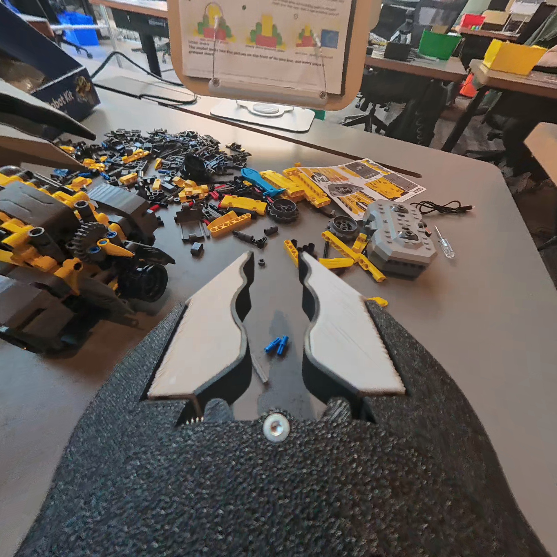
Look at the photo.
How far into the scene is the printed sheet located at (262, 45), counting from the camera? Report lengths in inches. Around 15.9 inches.
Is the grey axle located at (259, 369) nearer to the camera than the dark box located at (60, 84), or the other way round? The grey axle is closer.
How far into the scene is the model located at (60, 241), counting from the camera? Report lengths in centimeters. Close to 15.8 centimeters.
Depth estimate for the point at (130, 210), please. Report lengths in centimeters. Depth: 19.5 centimeters.
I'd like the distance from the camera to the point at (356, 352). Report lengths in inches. That's 2.9 inches.
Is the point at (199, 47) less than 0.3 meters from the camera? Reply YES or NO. NO
